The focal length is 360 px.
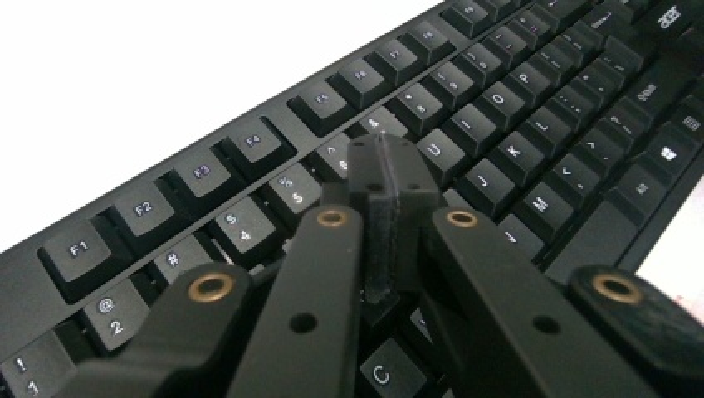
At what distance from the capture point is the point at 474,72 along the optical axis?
5.63 inches

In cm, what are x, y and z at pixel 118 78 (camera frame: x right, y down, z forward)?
(-9.5, -4.9, 14.6)

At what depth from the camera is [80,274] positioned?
0.301 feet

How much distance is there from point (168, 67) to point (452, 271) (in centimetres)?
14.7

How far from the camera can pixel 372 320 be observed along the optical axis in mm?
96

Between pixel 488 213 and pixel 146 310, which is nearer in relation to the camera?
pixel 146 310

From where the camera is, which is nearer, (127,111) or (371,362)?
(371,362)

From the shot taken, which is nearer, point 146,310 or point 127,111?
point 146,310

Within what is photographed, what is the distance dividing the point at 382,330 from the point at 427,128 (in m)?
0.072

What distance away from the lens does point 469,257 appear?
63 millimetres

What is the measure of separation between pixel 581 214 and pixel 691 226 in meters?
0.062

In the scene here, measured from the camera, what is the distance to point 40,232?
0.323ft

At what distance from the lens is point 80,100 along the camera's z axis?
0.455 ft

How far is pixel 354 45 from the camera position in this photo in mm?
172

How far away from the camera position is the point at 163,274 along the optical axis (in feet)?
0.312

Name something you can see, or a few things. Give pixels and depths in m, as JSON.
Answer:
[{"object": "keys", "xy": [464, 131], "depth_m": 0.128}]

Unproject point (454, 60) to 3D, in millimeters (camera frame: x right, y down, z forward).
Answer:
(41, -56, 146)

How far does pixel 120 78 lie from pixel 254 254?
0.103 meters
